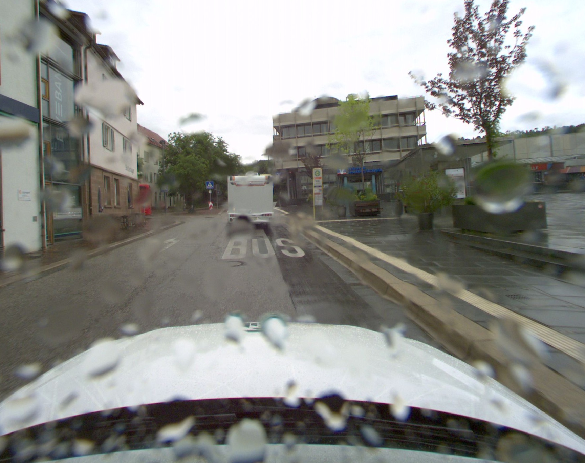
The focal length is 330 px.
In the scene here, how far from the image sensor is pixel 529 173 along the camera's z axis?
6579 centimetres

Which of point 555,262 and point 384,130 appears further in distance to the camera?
point 384,130

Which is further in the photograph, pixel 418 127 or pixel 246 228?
pixel 418 127

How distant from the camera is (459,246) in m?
8.48

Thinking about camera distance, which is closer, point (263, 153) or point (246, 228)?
point (246, 228)

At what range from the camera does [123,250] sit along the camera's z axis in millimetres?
9620

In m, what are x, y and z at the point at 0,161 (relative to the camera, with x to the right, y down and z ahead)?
(-8.10, -1.88, 8.04)

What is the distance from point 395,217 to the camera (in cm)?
1676

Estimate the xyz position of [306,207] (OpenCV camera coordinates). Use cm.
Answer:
(147, -291, 4059)

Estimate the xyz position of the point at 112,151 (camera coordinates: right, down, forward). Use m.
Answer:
(-9.77, -4.25, 16.35)

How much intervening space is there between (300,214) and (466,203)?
17025 mm

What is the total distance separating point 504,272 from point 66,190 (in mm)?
15172

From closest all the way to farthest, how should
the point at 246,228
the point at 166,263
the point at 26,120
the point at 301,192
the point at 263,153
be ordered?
the point at 166,263
the point at 26,120
the point at 246,228
the point at 263,153
the point at 301,192

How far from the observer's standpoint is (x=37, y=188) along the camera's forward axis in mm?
9513

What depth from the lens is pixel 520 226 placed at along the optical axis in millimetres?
9116

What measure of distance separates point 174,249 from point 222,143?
60.5m

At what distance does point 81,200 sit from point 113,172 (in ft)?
12.3

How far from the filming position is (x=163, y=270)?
6910mm

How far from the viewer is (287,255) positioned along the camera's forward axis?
886 centimetres

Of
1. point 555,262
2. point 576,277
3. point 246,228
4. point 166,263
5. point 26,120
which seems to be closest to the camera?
point 576,277

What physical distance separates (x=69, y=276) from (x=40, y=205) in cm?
495

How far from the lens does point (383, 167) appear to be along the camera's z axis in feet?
149

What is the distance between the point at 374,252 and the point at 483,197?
12.3 feet
